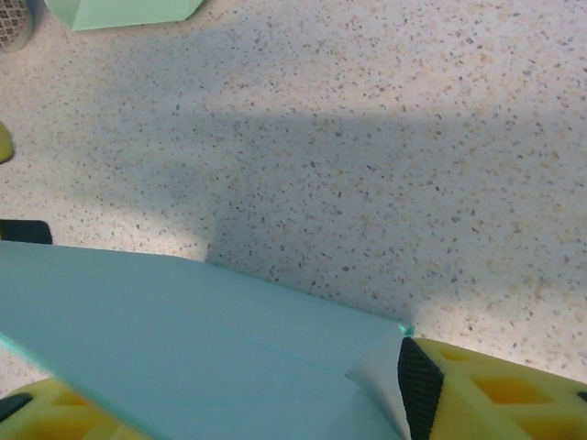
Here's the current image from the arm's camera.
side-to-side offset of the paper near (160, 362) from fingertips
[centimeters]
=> 3.0 centimetres left or so.
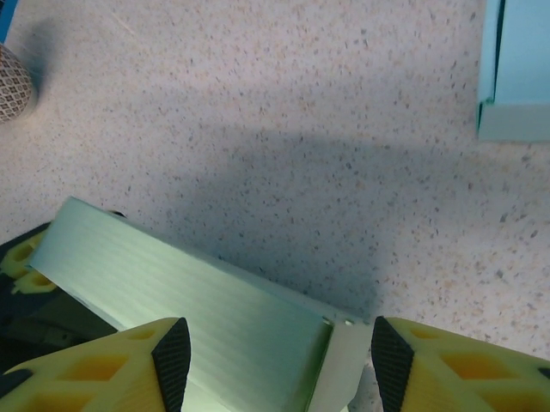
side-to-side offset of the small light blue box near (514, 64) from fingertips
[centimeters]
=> 11.6 centimetres right or so.
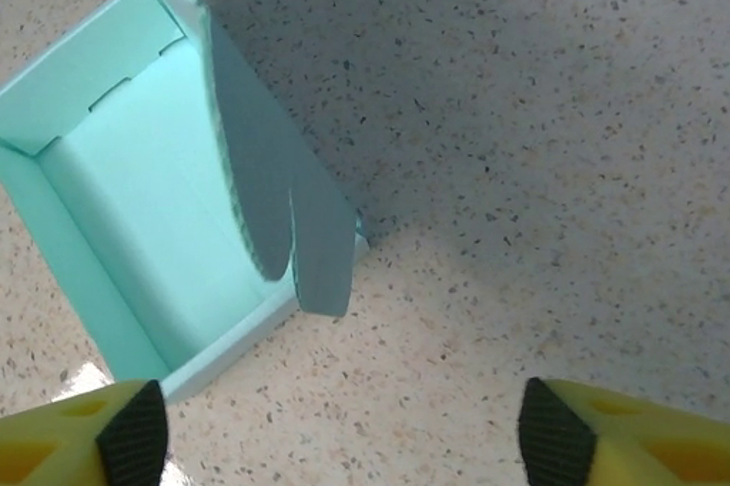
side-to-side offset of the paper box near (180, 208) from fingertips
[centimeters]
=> 7.4 centimetres left or so.
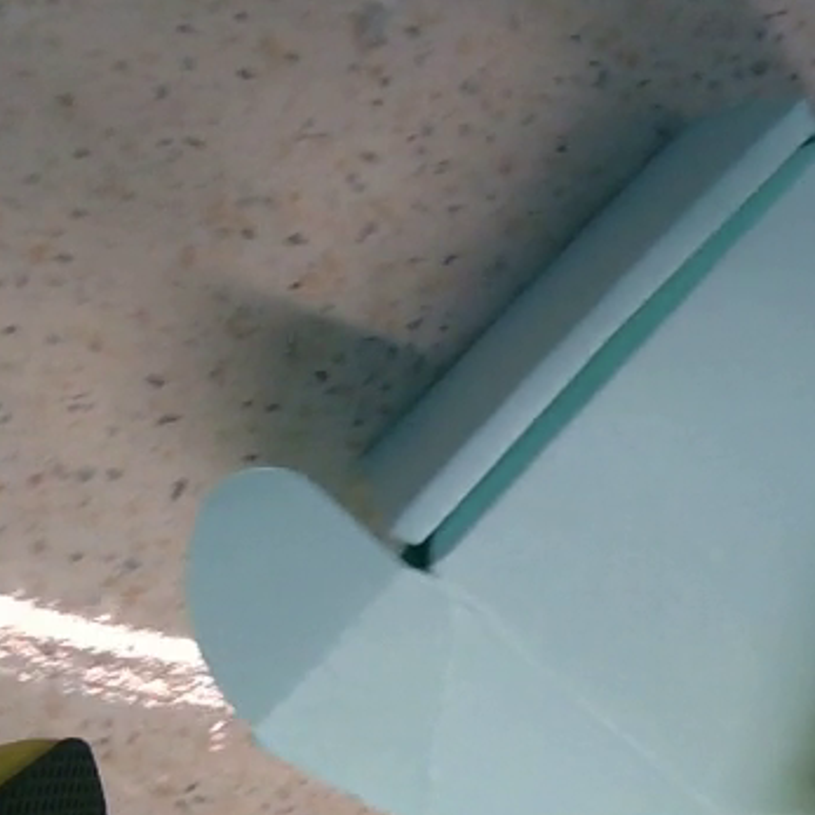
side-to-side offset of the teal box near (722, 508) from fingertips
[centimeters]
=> 4.0 centimetres right or so.
